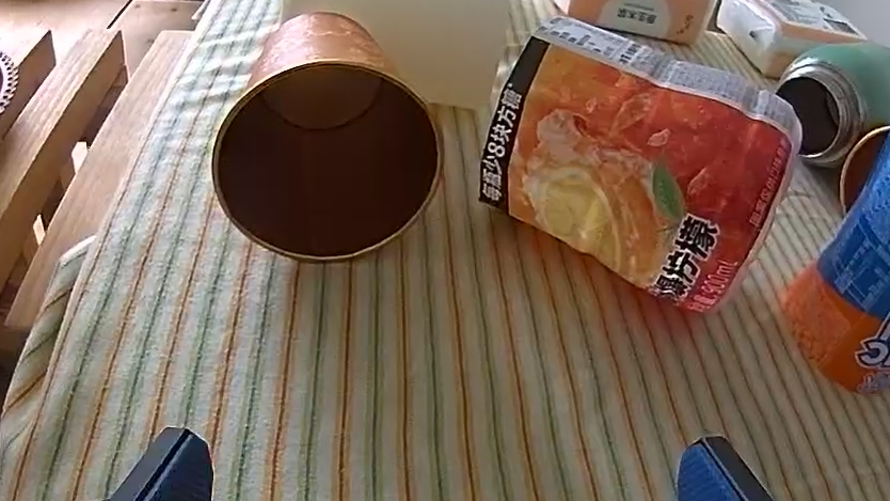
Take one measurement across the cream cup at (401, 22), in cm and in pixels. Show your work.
Real size ≈ 9.7 cm
Edges: (280, 5), (508, 37)
Apparent size = √((508 - 280)² + (37 - 5)²) = 230 px
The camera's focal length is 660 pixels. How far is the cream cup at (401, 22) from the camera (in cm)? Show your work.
Distance = focal length · real size / apparent size = 660 · 9.7 / 230 = 27.8 cm
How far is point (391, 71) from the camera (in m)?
0.20
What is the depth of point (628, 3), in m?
0.41
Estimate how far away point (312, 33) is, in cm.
21.6
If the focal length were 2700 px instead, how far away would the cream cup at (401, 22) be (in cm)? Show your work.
Distance = focal length · real size / apparent size = 2700 · 9.7 / 230 = 113.9 cm
